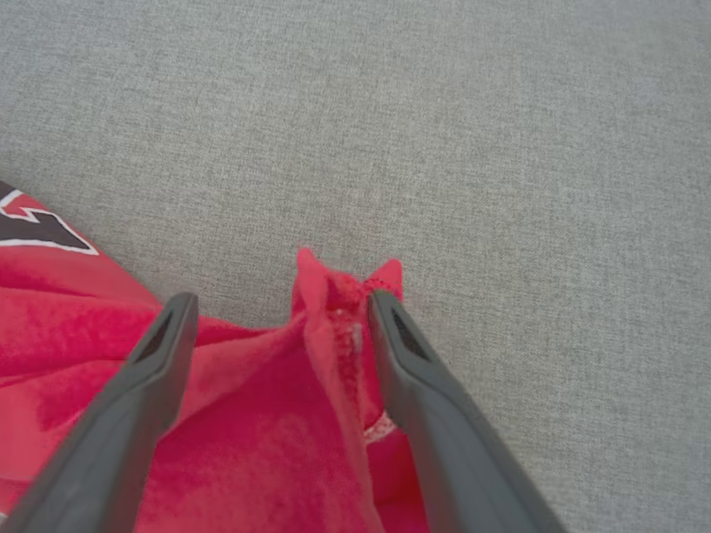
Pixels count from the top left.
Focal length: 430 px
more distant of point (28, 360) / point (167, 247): point (167, 247)
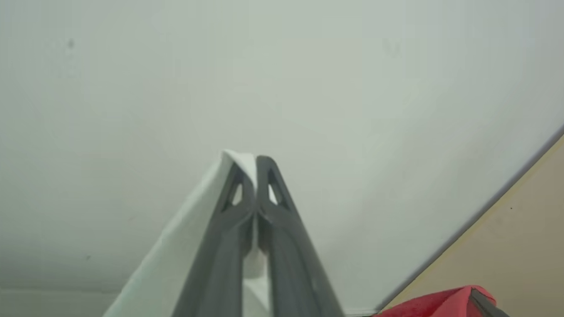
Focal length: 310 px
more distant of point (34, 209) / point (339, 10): point (339, 10)
